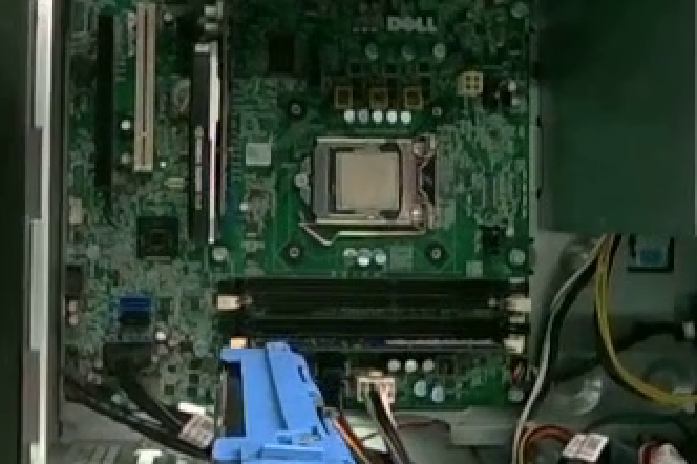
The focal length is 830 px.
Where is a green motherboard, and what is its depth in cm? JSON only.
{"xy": [360, 154], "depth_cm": 43.1}
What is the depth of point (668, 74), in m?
0.32
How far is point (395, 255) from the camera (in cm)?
43.6
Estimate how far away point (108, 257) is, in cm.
43.2
